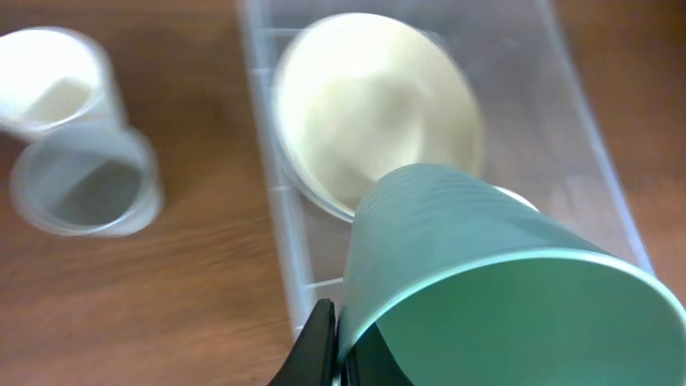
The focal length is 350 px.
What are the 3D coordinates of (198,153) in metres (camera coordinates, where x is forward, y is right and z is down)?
(0.335, -0.140, -0.038)

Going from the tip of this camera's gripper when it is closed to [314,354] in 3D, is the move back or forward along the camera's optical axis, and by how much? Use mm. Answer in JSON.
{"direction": "back", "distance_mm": 31}

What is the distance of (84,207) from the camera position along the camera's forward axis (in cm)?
29.4

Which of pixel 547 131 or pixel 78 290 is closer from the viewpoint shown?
pixel 78 290

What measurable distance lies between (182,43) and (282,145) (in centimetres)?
18.7

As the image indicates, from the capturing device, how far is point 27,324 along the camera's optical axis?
265mm

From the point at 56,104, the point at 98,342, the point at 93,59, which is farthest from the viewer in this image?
the point at 56,104

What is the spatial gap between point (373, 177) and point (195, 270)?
18.8cm

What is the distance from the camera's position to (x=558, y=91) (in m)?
0.470

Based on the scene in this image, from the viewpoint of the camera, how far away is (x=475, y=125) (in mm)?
340

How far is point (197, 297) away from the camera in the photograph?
301mm

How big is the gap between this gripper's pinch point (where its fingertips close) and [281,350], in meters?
0.243

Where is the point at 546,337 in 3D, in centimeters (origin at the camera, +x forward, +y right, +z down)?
(12.1, 7.1, 5.0)

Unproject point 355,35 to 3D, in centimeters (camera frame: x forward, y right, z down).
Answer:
(34.0, 1.1, -15.4)

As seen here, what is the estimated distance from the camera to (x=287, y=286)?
324mm

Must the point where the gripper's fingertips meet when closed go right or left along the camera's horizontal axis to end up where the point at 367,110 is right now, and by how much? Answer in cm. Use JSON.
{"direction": "right", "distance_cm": 2.5}

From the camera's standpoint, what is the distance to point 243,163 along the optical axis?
344mm

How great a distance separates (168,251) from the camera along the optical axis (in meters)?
0.305

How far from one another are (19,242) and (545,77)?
0.598 metres

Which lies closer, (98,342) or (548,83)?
(98,342)

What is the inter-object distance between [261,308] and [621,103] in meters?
0.586

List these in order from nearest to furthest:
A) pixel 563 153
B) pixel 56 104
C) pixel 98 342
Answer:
pixel 98 342 < pixel 56 104 < pixel 563 153

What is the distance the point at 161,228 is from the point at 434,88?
0.300 meters

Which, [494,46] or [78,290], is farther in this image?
[494,46]

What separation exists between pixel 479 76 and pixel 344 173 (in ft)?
0.813

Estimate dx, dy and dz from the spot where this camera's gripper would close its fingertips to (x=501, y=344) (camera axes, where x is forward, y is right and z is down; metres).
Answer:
(0.033, 0.059, 0.023)

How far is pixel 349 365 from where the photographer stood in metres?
0.067
